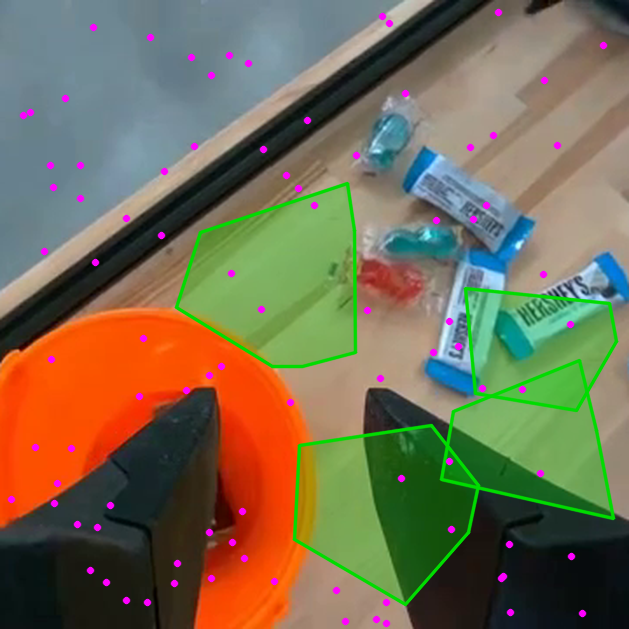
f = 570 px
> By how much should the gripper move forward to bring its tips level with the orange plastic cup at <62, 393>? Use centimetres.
14.1 centimeters
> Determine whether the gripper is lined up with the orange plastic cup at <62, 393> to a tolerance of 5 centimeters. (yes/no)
no
